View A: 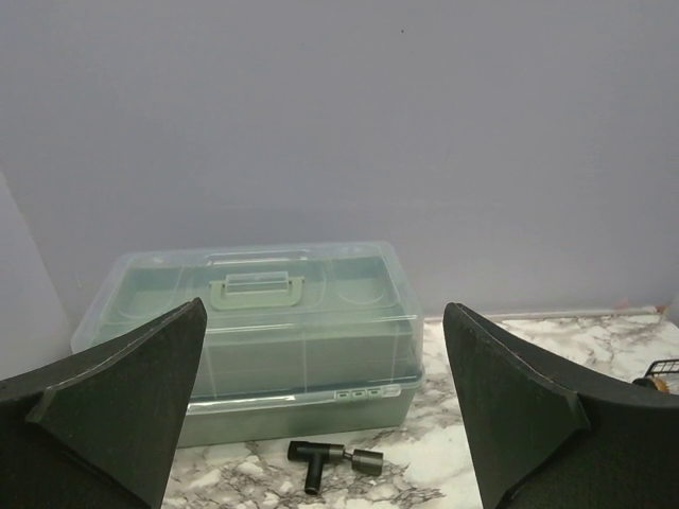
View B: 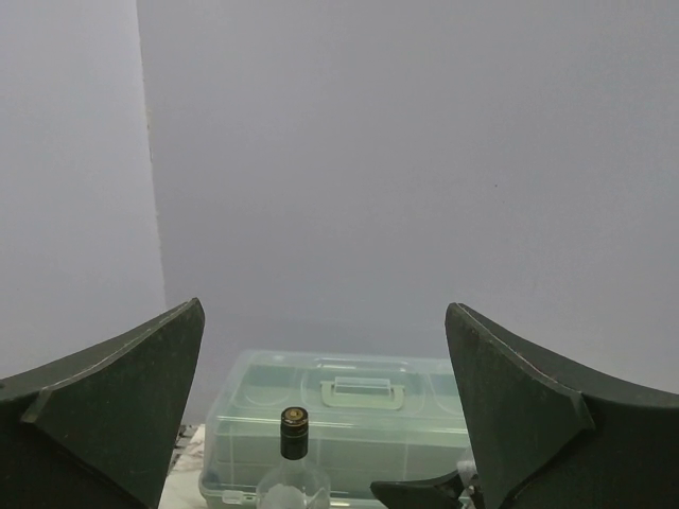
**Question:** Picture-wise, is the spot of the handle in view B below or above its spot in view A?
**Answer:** below

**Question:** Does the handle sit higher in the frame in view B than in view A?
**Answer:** no

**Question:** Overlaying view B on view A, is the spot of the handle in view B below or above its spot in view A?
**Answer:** below

